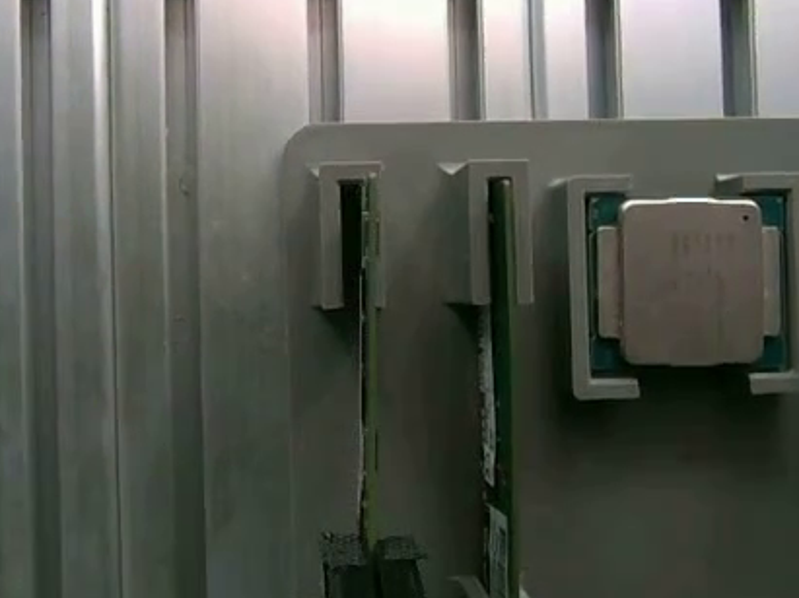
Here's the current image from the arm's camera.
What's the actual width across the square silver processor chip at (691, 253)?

Approximately 4 cm

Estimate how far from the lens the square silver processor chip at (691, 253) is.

Approximately 20 cm

